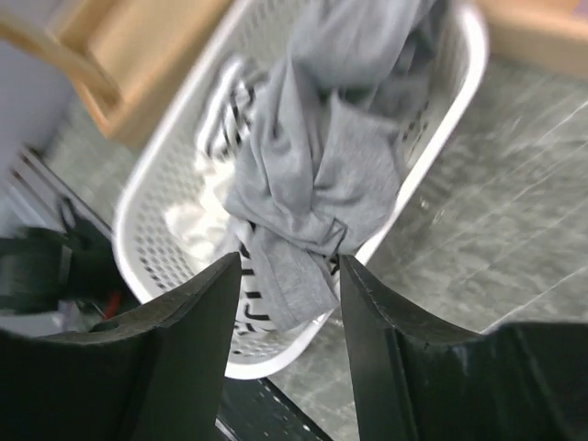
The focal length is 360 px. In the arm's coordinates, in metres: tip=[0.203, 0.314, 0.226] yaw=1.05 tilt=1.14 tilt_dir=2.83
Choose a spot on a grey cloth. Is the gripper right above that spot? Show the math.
Grey cloth: pixel (319, 170)
Where the gripper would land: (389, 283)
Gap right in the image ~ -0.025 m
Gap up in the image ~ 0.076 m
Image right, in the arm's axes = (cos(yaw), sin(yaw)) = (cos(1.05), sin(1.05)) = (0.498, 0.867)
Image up, in the arm's axes = (-sin(yaw), cos(yaw)) = (-0.867, 0.498)
Move = gap right * image right + gap up * image up = -0.025 * (0.498, 0.867) + 0.076 * (-0.867, 0.498) = (-0.078, 0.016) m
Goal = tip + move = (0.203, 0.314) + (-0.078, 0.016) = (0.125, 0.330) m
Distance to move = sqrt((-0.078)**2 + 0.016**2) = 0.080 m
Lined up (within 0.02 m)? 0.080 >= 0.02, so no
